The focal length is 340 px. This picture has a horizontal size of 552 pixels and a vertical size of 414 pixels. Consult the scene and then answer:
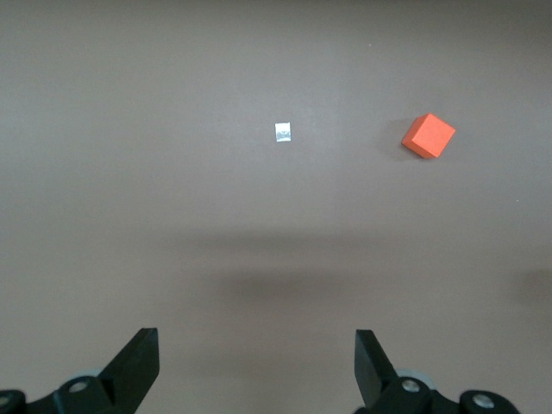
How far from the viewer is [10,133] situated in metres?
0.56

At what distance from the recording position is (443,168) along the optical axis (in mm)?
556

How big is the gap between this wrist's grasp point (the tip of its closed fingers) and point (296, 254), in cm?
41.9

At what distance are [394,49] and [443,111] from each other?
12.9cm

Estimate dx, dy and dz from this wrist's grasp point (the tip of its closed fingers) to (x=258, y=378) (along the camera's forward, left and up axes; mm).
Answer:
(448, 27, -246)

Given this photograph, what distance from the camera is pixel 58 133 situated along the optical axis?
56.2 centimetres

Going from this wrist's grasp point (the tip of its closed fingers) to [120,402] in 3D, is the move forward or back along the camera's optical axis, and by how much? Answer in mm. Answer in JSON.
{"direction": "back", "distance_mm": 48}

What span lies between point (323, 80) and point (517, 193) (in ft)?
1.24

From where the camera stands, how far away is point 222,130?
0.56 metres

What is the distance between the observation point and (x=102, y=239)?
0.58m

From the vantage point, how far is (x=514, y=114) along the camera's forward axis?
54.2 cm

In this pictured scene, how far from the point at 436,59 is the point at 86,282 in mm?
708

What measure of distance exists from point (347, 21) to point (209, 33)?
22.2cm

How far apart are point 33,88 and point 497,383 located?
3.155 ft

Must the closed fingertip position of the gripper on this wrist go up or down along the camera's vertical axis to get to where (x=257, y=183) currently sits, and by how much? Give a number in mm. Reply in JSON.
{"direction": "up", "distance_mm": 109}

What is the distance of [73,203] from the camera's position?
57.7cm

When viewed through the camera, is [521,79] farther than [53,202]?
No

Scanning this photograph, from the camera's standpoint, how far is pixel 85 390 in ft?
0.34

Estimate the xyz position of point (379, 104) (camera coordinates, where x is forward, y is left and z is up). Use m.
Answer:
(0.545, -0.165, 0.173)

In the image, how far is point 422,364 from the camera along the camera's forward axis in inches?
23.71

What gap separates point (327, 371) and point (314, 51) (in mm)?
556

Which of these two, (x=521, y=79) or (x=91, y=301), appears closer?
(x=521, y=79)

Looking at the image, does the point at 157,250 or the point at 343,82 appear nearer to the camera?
the point at 343,82

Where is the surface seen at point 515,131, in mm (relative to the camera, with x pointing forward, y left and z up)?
(545, -390, 131)

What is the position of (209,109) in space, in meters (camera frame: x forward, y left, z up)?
(0.552, 0.115, 0.167)
